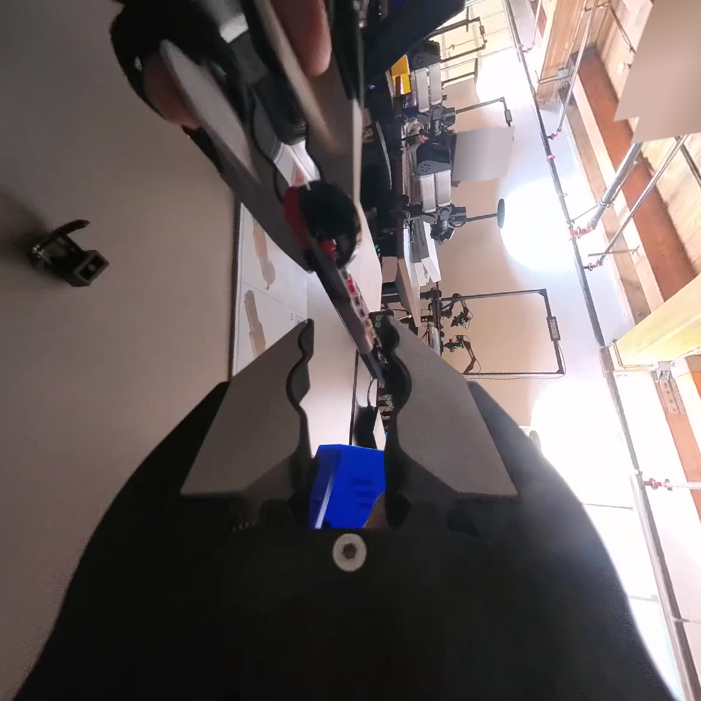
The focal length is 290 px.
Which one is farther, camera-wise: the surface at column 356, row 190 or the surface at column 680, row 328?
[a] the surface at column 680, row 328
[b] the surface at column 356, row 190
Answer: a
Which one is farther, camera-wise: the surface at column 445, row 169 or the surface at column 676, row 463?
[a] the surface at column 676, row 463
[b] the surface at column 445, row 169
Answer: a
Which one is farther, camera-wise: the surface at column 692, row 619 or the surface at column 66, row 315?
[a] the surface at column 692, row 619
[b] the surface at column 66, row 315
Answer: a
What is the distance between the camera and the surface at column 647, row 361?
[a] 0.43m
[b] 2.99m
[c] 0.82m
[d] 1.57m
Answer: b
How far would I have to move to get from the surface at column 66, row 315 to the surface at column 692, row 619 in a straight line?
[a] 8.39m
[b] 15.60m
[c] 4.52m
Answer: c
